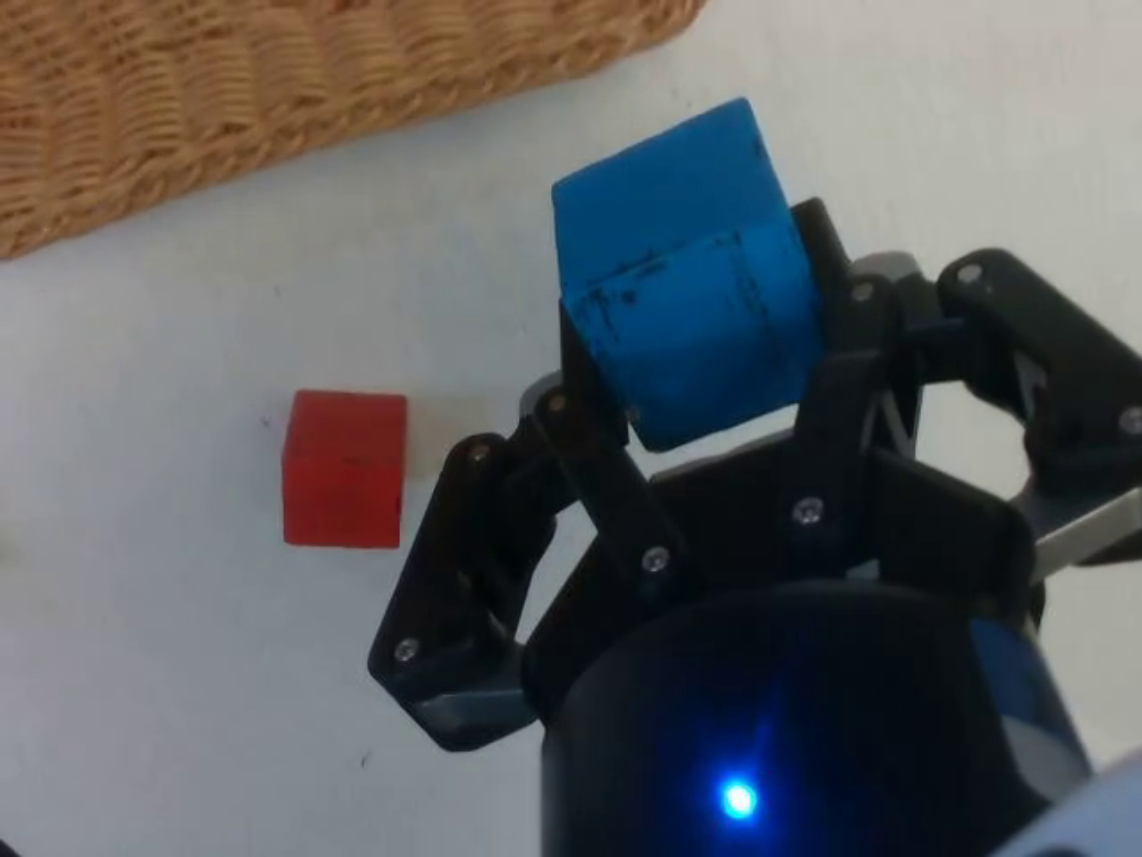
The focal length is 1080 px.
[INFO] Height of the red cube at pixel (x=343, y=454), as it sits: 0.05 metres
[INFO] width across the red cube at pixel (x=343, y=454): 0.05 metres
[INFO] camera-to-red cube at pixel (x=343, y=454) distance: 0.44 metres
